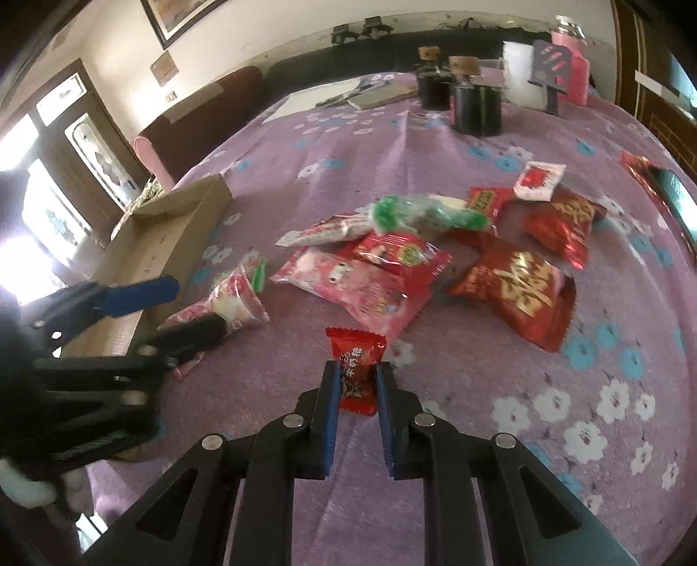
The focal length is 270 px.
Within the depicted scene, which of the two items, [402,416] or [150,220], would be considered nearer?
[402,416]

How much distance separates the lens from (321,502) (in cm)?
9.8

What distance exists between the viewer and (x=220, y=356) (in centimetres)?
15.8

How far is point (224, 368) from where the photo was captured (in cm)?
15.2

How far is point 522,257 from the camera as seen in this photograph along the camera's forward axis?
11.6 centimetres

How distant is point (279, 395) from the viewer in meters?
0.134

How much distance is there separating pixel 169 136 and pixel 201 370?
4.432 ft

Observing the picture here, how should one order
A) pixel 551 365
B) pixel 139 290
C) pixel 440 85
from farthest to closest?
pixel 440 85 > pixel 139 290 > pixel 551 365

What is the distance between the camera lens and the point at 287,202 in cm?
23.2

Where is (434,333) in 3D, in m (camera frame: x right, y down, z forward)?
(0.040, 0.017, 0.132)

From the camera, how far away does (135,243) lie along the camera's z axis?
0.294 metres

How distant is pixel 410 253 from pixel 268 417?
11.4cm

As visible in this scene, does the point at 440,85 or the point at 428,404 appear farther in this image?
the point at 440,85

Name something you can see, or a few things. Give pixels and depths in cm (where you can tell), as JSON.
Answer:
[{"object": "white container", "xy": [519, 79]}, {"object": "small red candy packet", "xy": [357, 366], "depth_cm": 11.5}, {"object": "pink bottle", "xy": [571, 65]}]

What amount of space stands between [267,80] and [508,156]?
164.5cm

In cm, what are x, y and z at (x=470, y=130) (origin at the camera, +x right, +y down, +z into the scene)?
(11.8, -17.3, 21.7)

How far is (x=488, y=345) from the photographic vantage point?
12.0 cm
